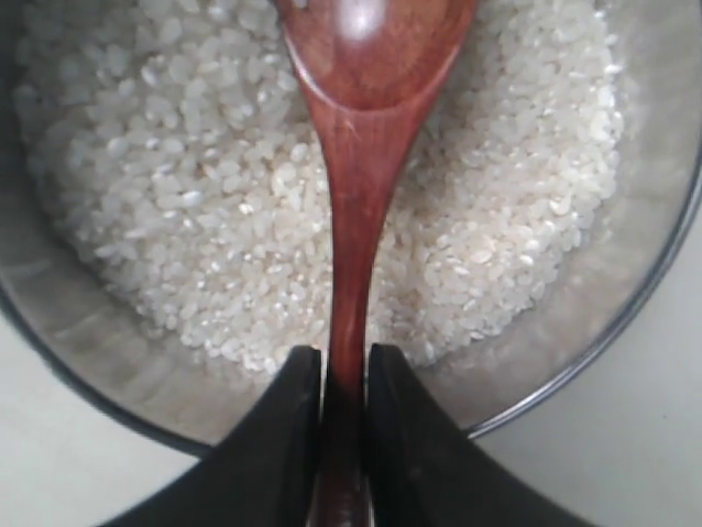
From the camera's point of view, is the white rice at <197, 208> or the point at <370, 182> farther away?
the white rice at <197, 208>
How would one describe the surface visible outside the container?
A plain, pale surface
Depth estimate for the point at <286, 189>, please. (Unit: inches) A rough figure will do.
approximately 5 inches
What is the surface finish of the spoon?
Smooth and glossy
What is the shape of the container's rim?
Round
